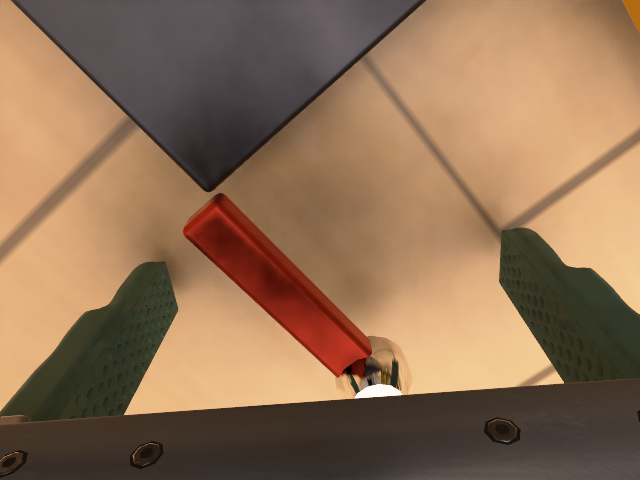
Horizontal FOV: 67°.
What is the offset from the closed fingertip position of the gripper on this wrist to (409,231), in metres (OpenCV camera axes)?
(0.028, -0.014, 0.010)

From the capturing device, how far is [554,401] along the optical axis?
7.0 cm

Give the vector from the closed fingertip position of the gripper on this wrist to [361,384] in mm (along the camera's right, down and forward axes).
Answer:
(8, 31, -24)

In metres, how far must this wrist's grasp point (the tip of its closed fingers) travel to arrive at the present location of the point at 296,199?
0.03

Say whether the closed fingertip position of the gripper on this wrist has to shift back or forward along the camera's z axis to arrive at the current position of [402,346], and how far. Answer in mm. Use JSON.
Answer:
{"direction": "forward", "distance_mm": 30}

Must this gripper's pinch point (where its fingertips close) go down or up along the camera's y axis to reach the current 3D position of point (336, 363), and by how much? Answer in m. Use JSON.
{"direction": "down", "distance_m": 0.026}

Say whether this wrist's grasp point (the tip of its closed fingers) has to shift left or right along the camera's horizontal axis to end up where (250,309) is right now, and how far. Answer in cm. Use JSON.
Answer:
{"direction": "left", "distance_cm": 3.1}

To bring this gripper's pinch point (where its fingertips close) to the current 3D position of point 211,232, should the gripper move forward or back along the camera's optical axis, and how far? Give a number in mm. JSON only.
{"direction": "back", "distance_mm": 37}

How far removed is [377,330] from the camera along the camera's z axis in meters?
0.19

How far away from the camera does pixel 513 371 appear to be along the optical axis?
201 millimetres

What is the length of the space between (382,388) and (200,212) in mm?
71

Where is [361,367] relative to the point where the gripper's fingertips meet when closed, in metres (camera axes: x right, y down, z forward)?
(0.008, 0.027, -0.021)

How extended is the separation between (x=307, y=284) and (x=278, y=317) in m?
0.01

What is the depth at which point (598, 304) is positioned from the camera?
0.11 metres

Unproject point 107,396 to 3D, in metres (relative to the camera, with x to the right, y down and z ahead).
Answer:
(-0.052, 0.038, 0.118)

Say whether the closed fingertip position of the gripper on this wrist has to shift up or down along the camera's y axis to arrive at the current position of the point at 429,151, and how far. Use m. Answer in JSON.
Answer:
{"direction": "up", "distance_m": 0.040}

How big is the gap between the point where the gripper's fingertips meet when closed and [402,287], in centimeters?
3.4

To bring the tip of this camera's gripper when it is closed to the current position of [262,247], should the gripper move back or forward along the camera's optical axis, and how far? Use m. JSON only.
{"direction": "back", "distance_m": 0.034}

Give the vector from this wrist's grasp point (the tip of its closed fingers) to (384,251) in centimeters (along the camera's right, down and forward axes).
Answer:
(1.9, -0.6, 1.2)

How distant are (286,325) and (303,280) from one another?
0.55 inches
